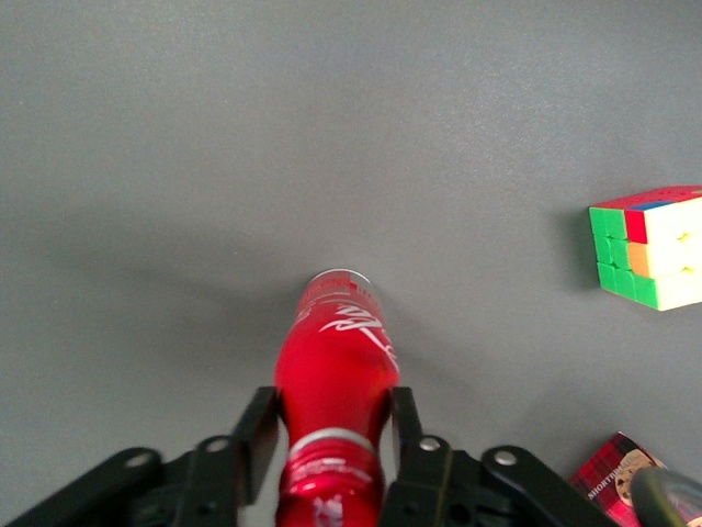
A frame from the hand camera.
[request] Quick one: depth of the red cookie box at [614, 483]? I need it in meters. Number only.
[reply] 0.279
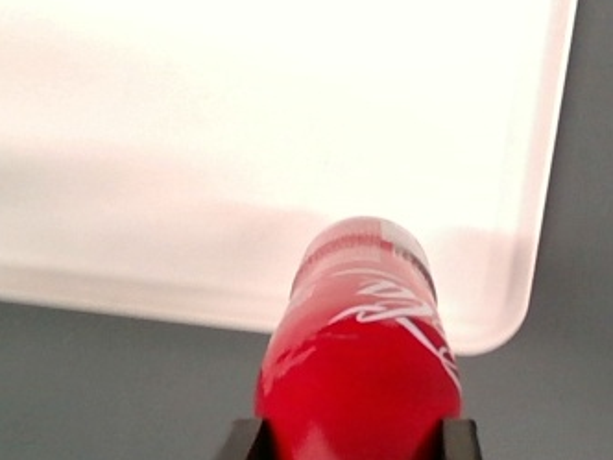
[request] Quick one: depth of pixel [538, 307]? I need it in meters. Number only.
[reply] 0.396
